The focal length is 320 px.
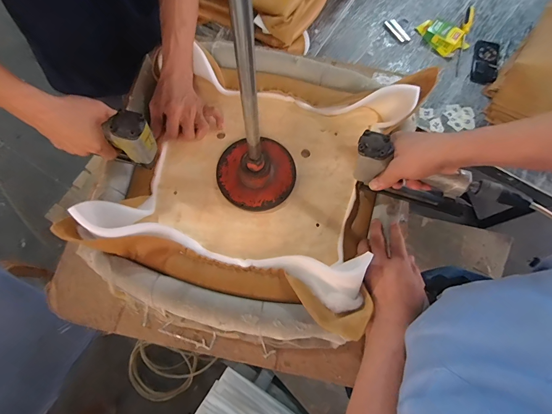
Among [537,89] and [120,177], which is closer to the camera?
[120,177]

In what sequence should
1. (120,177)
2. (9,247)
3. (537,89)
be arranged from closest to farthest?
(120,177) → (537,89) → (9,247)

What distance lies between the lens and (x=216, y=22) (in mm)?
1114

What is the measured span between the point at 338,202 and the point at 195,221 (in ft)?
0.878

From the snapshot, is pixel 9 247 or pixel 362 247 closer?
pixel 362 247

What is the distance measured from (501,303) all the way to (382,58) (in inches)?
41.44

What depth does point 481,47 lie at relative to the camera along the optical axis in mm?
1117

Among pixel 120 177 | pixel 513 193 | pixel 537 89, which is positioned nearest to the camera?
pixel 513 193

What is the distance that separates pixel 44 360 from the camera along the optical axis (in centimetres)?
87.5

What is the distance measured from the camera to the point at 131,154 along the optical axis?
51.1 cm

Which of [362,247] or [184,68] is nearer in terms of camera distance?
[362,247]

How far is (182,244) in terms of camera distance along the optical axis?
1.799ft

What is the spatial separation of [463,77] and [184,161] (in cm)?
101.7

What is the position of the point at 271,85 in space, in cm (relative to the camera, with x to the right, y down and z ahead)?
(-1.0, -24.8, 64.9)

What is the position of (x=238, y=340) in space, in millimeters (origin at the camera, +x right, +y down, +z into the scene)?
(-66, 236, 561)

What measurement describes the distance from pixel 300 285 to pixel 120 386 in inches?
53.01

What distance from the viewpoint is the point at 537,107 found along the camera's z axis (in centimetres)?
93.7

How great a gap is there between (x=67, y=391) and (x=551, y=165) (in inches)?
65.82

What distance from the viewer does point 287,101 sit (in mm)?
639

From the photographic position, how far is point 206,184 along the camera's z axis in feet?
1.936

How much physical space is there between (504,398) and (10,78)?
0.604 meters

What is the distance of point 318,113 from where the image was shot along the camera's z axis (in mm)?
638

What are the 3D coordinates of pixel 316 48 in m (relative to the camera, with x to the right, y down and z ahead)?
(0.145, -0.564, 1.130)
